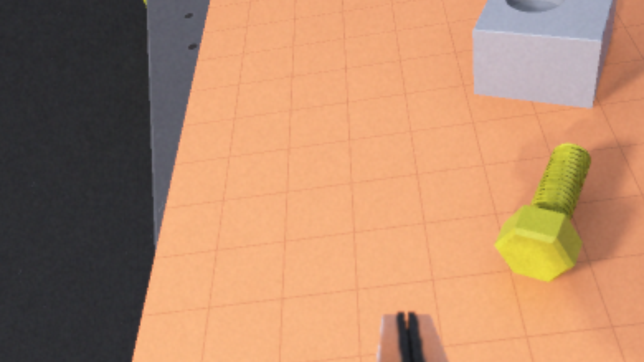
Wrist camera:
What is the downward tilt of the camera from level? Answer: About 43°
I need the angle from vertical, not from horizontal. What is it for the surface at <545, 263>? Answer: About 0°
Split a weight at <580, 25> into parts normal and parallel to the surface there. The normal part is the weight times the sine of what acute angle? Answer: About 90°
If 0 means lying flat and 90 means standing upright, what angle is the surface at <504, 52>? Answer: About 90°
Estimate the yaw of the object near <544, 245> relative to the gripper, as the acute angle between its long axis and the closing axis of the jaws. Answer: About 64°
